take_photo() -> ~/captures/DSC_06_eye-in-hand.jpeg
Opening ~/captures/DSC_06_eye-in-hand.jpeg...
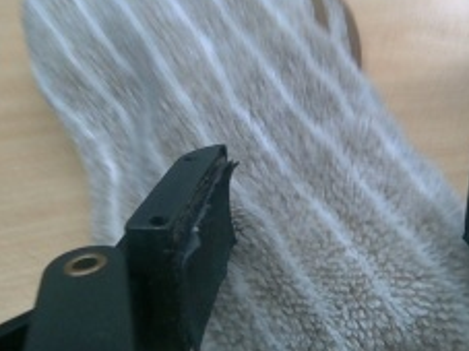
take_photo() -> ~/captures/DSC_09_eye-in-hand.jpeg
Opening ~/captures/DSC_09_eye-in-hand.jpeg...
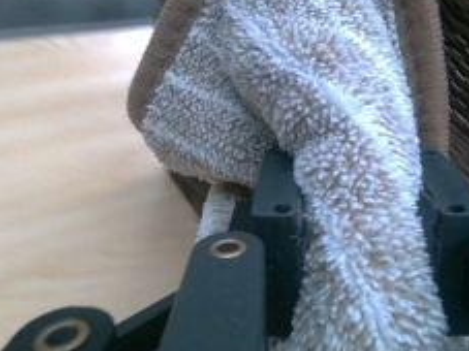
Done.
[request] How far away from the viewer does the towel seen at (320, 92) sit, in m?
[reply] 0.086 meters
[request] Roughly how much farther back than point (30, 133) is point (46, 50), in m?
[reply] 0.074 meters
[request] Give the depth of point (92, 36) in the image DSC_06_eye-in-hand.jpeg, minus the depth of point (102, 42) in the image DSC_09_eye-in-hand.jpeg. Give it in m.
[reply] -0.254 meters
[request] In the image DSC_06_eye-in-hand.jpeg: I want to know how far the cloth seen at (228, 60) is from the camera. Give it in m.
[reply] 0.132 meters
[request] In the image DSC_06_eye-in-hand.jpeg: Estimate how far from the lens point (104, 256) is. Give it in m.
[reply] 0.070 meters
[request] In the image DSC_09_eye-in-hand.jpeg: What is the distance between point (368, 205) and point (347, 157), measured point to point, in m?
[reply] 0.010 meters
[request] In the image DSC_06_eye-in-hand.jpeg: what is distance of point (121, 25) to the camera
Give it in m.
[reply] 0.150 meters
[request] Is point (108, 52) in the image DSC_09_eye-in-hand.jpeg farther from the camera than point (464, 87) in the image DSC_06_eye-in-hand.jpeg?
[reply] yep
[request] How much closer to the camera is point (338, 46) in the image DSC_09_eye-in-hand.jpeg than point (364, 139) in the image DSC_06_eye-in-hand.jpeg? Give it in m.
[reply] 0.025 meters
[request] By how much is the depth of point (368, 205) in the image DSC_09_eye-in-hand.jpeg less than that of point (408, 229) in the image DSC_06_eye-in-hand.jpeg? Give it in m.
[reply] 0.022 meters
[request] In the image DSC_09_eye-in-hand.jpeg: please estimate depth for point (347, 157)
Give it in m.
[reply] 0.082 meters
